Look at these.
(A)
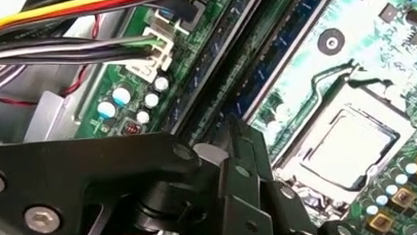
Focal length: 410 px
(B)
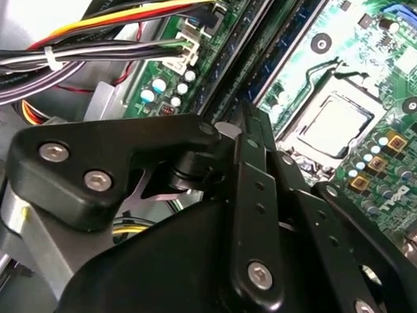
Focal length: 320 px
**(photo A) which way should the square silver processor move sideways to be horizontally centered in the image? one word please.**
left

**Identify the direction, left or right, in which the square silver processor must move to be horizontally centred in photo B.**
left

